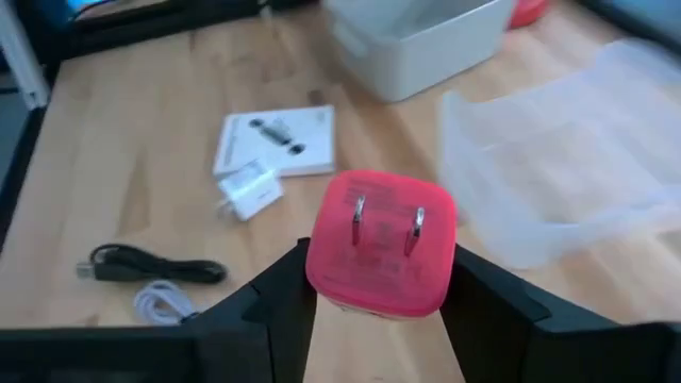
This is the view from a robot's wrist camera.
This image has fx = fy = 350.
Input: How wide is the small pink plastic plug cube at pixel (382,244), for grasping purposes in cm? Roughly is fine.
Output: 3 cm or so.
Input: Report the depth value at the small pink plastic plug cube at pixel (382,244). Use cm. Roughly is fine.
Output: 8 cm.
